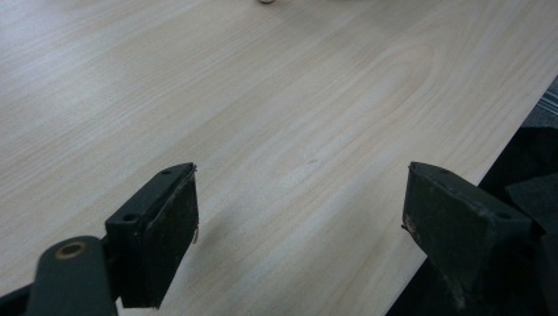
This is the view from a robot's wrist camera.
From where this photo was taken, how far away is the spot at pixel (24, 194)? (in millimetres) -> 120 mm
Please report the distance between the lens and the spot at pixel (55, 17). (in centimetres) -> 18 cm
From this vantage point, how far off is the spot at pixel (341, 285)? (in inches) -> 4 in
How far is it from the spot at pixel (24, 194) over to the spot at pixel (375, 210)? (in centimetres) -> 15 cm
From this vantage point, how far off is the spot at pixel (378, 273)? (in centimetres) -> 11 cm
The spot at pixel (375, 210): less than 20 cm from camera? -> yes
